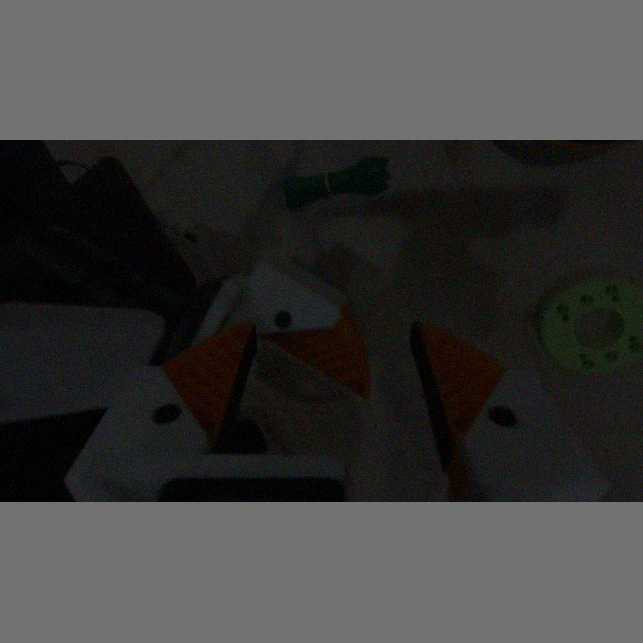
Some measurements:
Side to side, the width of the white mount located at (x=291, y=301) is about 50 millimetres.
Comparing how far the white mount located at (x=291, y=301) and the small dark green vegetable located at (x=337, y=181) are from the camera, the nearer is the white mount.
